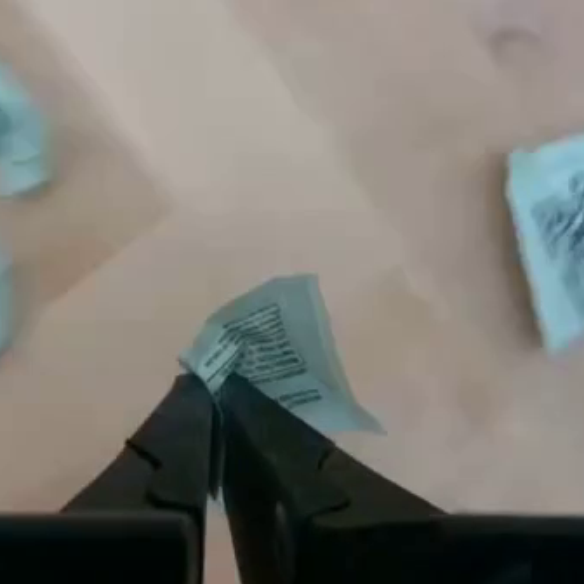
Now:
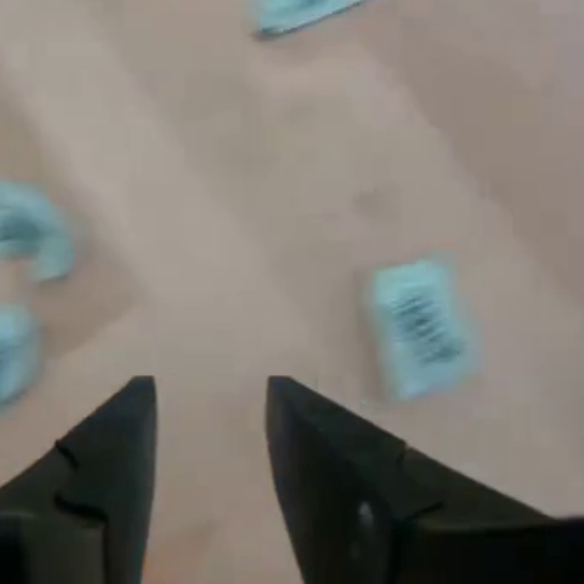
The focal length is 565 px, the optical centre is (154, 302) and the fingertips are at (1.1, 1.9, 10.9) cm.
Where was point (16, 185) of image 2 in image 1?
out of view
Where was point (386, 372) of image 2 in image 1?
[536, 306]
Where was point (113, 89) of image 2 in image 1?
out of view
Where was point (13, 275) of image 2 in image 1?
out of view
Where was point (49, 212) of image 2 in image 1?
[14, 95]
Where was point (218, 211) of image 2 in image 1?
[271, 73]
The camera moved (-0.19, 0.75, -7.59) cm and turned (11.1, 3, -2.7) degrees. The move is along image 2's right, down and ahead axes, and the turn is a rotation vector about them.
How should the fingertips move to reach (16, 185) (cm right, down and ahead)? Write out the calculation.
Same point in image 1: out of view, so can't triangulate
Depth by eye ≈ 25.0 cm
Right of the camera = (x - centre x) · depth / focal length = (16 - 154) · 25.0 / 565 = -6.1 cm
Down from the camera = (y - centre y) · depth / focal length = (185 - 302) · 25.0 / 565 = -5.2 cm
From the fingertips = (right, down, depth) - fingertips = (-6.1, -5.2, 25.0) - (1.1, 1.9, 10.9) = (-7.2, -7.1, 14.1) cm
Between the fingers? no
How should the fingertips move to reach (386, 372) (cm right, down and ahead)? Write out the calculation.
Same point in image 1: (536, 306)
Lens distortion: small
Corrected for the turn = (536, 306) rotated by (-11.1, -3, 2.7) degrees = (499, 432)
Disparity in x = 499 - 386 = 113 px
Pixels from centre = 499 - 154 = 345 px
Depth = (focal length · move right - pixels from centre · move ahead) / disparity = (565 · (-0.19) - 345 · (-7.59)) / 113 = (-107.35 - (-2618.55)) / 113 = 2511.2 / 113 = 22.2 cm
Right of the camera = (x - centre x) · depth / focal length = (386 - 154) · 22.2 / 565 = 9.1 cm
Down from the camera = (y - centre y) · depth / focal length = (372 - 302) · 22.2 / 565 = 2.8 cm
From the fingertips = (right, down, depth) - fingertips = (9.1, 2.8, 22.2) - (1.1, 1.9, 10.9) = (8.0, 0.9, 11.3) cm
Between the fingers? no
